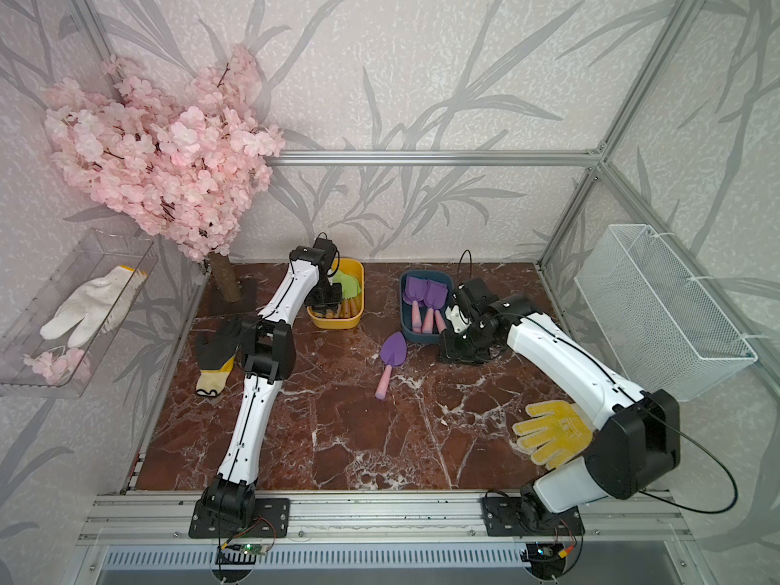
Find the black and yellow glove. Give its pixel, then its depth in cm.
(210, 331), 105.7 cm
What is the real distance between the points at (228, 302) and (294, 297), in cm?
47.4
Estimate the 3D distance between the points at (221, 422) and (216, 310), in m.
0.352
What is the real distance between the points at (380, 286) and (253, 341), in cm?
57.2
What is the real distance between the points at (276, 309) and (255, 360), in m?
0.108
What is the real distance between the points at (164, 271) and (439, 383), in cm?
84.9
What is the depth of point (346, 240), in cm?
120.3
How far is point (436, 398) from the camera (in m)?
0.926
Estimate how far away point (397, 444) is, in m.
0.851
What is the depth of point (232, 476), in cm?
66.0
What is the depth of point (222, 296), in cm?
110.2
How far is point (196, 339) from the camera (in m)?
1.030
